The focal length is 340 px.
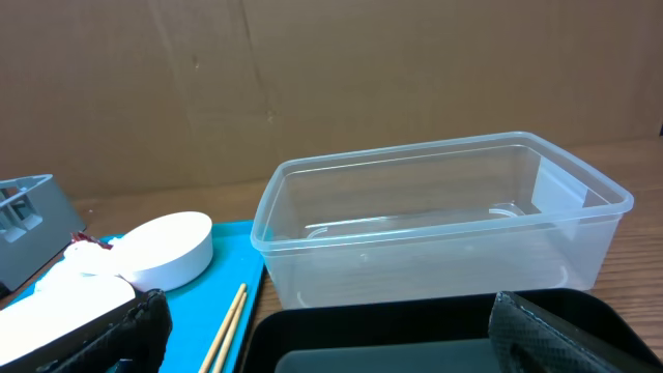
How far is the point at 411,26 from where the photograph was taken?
1.673 feet

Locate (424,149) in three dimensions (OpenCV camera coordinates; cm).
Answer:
(11.9, -4.4, 41.9)

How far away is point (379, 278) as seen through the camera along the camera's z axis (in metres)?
0.303

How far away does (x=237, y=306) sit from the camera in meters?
0.344

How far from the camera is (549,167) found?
36.3cm

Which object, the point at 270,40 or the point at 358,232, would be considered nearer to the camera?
the point at 358,232

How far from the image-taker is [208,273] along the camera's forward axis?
15.94 inches

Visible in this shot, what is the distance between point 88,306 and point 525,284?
17.96 inches

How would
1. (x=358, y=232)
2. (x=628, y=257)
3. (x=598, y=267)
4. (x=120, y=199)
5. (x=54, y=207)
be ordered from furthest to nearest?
1. (x=120, y=199)
2. (x=54, y=207)
3. (x=358, y=232)
4. (x=628, y=257)
5. (x=598, y=267)

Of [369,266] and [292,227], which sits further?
[292,227]

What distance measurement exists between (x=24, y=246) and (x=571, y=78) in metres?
0.847

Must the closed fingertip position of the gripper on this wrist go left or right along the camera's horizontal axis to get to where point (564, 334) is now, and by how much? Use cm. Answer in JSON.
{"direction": "right", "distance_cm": 4.8}

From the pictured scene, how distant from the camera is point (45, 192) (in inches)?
19.87

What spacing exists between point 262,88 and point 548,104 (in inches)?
18.73

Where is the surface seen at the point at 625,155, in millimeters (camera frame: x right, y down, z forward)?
(459, -45, 515)

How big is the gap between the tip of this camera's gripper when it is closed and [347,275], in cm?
21.2

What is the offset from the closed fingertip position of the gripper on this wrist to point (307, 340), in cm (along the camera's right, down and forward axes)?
(-1.8, 9.6, 18.8)

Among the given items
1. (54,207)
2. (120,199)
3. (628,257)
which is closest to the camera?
(628,257)

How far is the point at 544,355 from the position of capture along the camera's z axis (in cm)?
7.2

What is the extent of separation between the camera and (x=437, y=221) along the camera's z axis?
435 millimetres

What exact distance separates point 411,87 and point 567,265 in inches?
13.94

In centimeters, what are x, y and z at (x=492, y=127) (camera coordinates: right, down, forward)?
(28.2, -9.8, 57.5)

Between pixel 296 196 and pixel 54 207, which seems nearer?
pixel 296 196

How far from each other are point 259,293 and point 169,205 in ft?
1.092

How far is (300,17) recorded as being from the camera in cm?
51.4

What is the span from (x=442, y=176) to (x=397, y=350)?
23.5cm

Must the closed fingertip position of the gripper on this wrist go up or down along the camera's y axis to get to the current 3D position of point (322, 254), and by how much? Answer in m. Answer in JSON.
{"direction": "down", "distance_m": 0.024}
